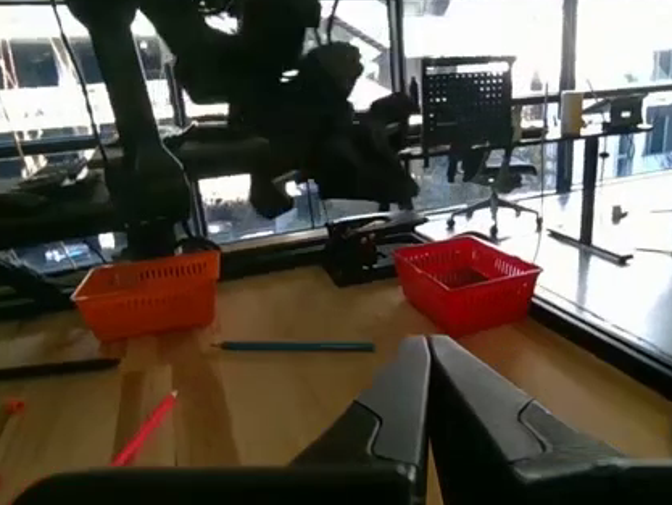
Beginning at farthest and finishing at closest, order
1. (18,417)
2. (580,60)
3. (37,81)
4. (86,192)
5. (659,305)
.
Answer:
(580,60) → (37,81) → (659,305) → (86,192) → (18,417)

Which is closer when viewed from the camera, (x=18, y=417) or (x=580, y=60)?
(x=18, y=417)

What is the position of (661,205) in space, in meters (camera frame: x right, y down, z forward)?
(2.518, -0.363, 3.837)

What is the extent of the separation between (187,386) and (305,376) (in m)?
0.105

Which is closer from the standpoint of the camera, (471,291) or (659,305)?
(471,291)

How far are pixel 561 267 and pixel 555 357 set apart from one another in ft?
8.915

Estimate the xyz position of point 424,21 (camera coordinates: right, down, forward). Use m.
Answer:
(0.634, -1.631, 3.701)

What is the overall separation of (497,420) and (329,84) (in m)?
0.455

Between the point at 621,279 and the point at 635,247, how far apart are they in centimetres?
53.1

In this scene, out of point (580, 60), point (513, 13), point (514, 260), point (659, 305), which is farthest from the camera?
point (580, 60)

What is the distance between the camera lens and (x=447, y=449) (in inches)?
3.24

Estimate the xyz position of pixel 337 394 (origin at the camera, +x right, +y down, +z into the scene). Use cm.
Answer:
(0.2, 11.9, 43.6)

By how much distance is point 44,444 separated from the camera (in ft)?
1.356

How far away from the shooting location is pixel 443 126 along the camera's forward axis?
7.991 ft

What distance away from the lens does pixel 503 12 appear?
12.464 feet

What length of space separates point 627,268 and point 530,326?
268.9cm

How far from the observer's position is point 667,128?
460.5 centimetres

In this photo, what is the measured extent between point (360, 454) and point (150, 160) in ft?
2.173

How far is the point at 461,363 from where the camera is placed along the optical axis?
8.8cm

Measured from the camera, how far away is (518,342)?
48.6cm

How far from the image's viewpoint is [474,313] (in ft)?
1.648

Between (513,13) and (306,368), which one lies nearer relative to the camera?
(306,368)

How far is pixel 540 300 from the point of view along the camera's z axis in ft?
1.722
